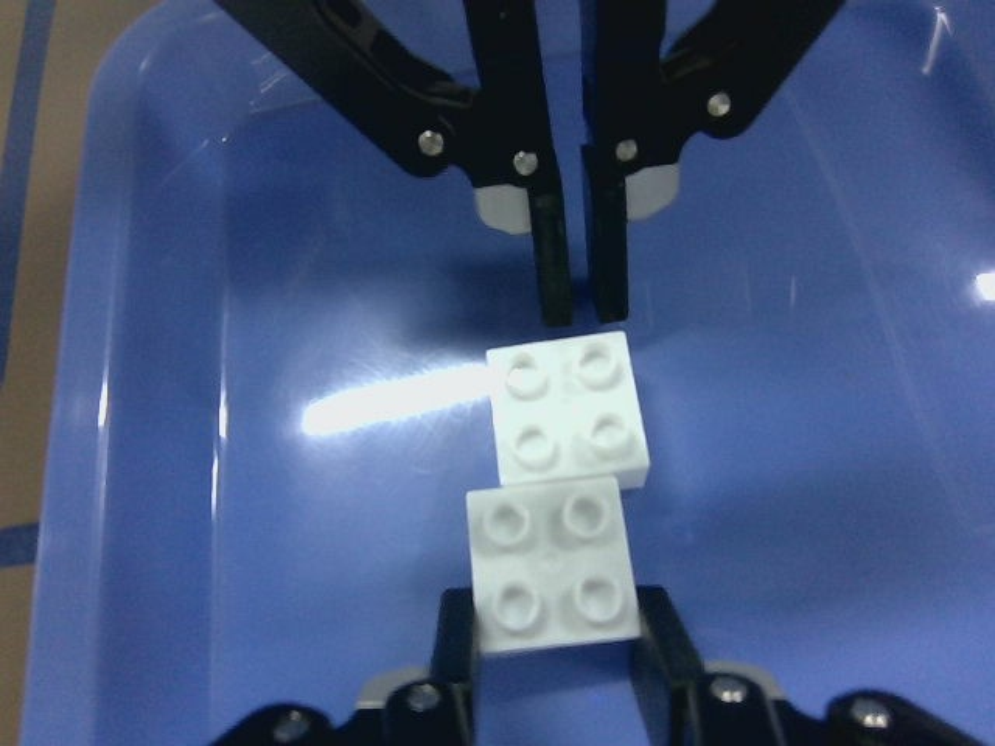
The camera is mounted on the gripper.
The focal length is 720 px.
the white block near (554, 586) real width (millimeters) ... 30
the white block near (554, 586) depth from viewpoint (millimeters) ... 139
